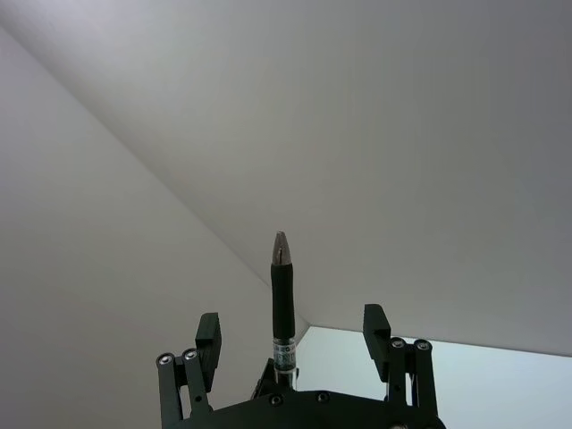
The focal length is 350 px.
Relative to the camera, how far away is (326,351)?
2.491 ft

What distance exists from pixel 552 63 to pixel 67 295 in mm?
754

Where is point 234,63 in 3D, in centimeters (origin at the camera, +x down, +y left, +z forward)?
(-16.6, 5.5, 38.5)

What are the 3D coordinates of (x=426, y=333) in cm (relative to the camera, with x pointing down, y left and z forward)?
(19.2, -22.8, 56.3)

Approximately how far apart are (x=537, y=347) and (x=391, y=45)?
1.312 ft

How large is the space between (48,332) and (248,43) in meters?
0.606

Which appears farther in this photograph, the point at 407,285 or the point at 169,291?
the point at 169,291

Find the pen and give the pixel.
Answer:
(281, 299)

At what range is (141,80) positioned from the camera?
523 millimetres

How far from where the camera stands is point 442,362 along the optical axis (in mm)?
526

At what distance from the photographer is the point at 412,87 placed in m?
0.281

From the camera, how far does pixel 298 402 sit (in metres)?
0.106

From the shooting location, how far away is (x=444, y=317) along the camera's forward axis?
19.56 inches

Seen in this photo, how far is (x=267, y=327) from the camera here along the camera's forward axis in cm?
85.4

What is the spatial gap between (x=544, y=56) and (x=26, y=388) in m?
0.812

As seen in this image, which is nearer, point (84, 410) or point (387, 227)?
point (387, 227)

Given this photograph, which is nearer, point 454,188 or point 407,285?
point 454,188

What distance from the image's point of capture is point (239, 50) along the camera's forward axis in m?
0.366
